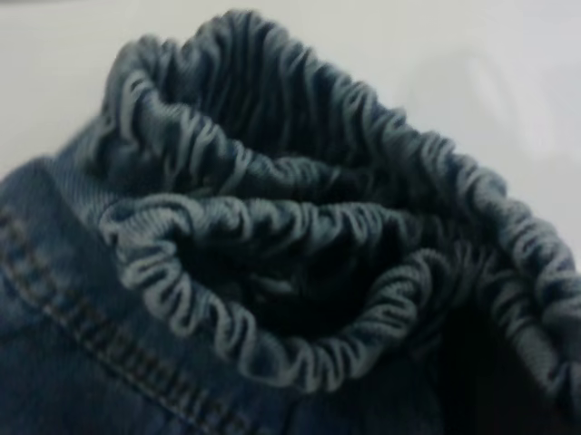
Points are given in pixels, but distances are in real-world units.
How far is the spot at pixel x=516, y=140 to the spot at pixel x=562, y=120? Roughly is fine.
Somewhere around 46 millimetres.
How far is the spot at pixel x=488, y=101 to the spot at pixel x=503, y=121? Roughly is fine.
Somewhere around 14 millimetres.
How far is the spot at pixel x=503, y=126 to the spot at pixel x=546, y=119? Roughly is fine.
Somewhere around 36 millimetres.
